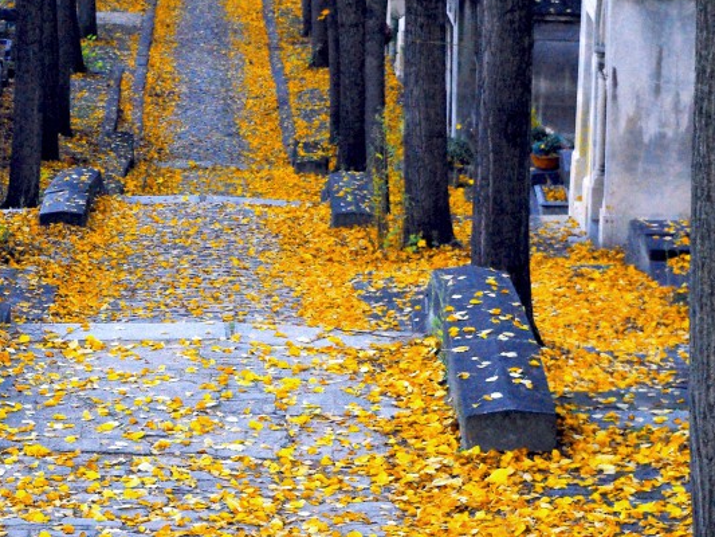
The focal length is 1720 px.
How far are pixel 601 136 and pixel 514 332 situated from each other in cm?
966

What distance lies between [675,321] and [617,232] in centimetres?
456

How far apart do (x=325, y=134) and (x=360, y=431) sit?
20.5 meters

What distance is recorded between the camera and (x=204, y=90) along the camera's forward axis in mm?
36849

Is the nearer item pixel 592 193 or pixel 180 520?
pixel 180 520

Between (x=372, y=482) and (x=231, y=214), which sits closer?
(x=372, y=482)

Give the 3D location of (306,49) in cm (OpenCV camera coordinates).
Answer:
(-118, -510, 3982)

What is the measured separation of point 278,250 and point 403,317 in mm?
5128

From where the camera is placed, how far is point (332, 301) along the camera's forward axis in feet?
51.6

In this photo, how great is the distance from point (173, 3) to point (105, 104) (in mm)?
13423

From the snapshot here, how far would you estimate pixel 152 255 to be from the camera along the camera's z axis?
19240 millimetres

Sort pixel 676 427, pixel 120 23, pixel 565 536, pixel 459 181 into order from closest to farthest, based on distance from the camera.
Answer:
pixel 565 536 → pixel 676 427 → pixel 459 181 → pixel 120 23

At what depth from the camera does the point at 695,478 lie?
6.65m

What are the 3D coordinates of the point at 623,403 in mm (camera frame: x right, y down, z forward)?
(1667, 847, 11099)

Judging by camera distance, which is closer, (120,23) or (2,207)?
(2,207)

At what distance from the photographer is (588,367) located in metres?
12.4

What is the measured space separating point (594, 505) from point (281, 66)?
97.3 feet

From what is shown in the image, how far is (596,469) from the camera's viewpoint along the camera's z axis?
9598 mm

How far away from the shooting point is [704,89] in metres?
6.35

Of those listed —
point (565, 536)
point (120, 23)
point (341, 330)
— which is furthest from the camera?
point (120, 23)

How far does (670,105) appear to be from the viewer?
20104mm

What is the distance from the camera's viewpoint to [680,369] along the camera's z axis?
13077 mm

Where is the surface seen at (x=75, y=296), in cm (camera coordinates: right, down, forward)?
(-268, 27, 1625)
